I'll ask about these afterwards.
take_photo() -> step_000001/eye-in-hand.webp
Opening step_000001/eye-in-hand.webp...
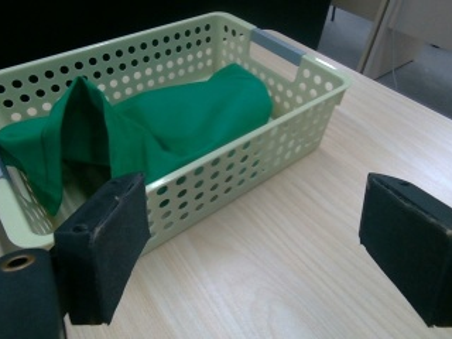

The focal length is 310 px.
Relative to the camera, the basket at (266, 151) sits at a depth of 268 millimeters.
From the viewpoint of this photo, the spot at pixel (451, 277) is 66 millimeters away.
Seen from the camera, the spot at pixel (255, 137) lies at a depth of 230 millimeters.
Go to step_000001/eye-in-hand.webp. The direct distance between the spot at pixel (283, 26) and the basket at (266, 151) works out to 1389 millimeters.
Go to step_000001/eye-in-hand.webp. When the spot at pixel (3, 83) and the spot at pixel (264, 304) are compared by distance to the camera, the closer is the spot at pixel (264, 304).
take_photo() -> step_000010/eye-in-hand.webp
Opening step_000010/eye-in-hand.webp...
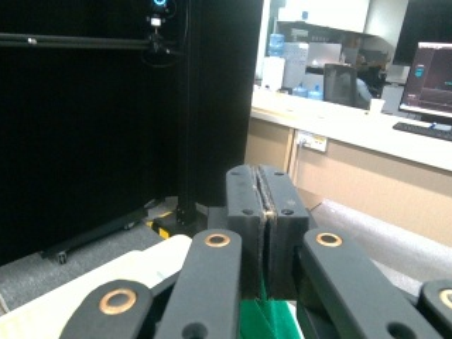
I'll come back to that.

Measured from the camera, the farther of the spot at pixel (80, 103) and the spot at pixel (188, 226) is the spot at pixel (188, 226).
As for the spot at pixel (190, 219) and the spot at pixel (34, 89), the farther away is the spot at pixel (190, 219).
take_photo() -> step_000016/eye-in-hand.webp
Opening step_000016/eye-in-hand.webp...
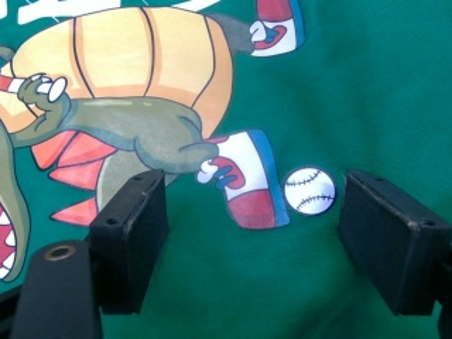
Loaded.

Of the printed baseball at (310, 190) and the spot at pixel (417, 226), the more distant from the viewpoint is the printed baseball at (310, 190).
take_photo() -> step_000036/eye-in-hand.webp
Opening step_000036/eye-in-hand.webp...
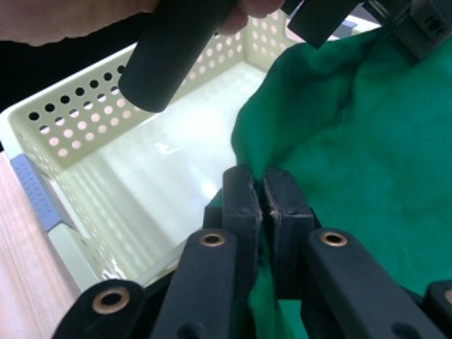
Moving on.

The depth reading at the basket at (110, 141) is 335 millimeters.
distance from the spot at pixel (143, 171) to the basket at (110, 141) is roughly 62 millimeters
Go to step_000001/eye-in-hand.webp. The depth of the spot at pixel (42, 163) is 206 millimeters.
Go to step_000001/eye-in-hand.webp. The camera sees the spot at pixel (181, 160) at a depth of 221 millimeters.
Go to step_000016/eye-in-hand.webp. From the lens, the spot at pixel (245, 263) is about 104 millimeters away.
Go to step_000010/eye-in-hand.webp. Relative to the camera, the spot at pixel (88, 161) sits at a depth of 1419 millimeters.
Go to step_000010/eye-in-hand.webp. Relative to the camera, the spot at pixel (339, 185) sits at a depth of 1665 millimeters.
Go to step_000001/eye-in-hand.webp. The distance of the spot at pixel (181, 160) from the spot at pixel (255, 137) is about 57 millimeters.
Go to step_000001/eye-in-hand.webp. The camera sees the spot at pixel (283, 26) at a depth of 1462 millimeters.
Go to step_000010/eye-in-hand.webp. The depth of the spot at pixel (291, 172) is 1823 millimeters.
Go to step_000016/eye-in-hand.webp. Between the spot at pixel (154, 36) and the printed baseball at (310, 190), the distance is 91 millimeters.
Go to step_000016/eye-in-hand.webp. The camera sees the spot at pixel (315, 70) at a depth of 126 millimeters.
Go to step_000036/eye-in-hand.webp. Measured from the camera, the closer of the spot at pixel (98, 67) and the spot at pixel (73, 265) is the spot at pixel (73, 265).
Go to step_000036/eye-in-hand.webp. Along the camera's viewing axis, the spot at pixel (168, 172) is 302 millimeters out.
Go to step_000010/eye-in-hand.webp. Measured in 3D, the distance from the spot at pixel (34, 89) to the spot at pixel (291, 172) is 1338 millimeters.
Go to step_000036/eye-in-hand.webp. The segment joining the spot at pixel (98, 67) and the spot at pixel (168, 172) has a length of 118 millimeters.
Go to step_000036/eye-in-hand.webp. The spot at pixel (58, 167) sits 308 millimeters from the camera.
